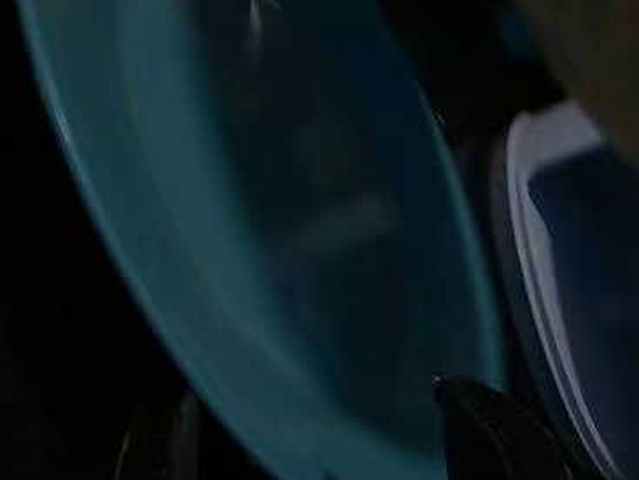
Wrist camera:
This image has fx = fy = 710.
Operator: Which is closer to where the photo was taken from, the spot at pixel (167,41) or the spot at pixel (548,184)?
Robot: The spot at pixel (167,41)
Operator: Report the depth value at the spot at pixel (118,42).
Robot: ~167mm
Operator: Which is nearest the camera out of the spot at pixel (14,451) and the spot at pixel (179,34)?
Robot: The spot at pixel (14,451)
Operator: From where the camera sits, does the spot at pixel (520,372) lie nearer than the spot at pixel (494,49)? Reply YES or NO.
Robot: YES
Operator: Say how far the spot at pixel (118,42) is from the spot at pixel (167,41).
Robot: ~25mm
